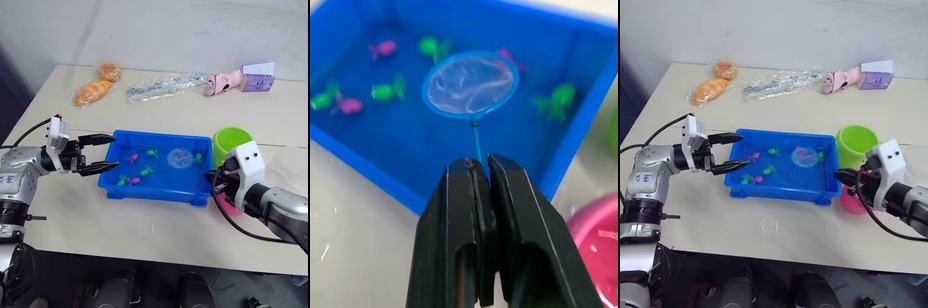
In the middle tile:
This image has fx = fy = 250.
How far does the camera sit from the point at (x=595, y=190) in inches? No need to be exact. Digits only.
8
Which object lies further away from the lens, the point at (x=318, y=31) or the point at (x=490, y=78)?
point at (x=318, y=31)
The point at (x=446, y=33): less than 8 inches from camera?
nope
